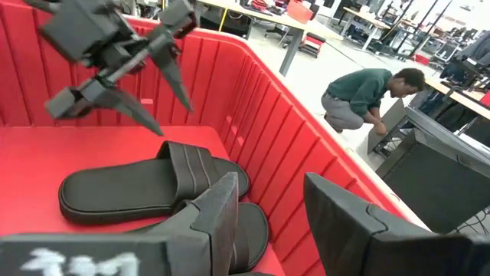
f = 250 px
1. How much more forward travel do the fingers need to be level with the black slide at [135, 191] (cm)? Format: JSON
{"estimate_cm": 19.2}
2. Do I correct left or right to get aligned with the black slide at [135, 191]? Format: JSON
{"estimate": "left"}
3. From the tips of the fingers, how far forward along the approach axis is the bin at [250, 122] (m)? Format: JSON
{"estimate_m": 0.302}
